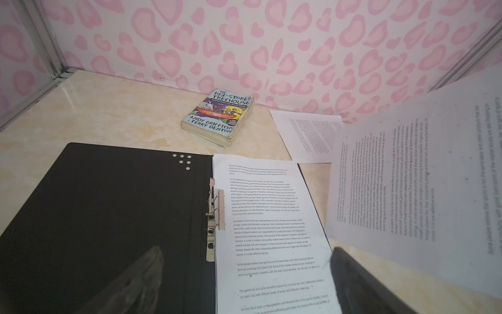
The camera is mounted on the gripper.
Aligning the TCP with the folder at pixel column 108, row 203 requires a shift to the left.
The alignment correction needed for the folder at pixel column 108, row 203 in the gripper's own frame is 214 millimeters to the left and 100 millimeters down.
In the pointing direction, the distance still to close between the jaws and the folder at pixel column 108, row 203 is 158 millimeters.
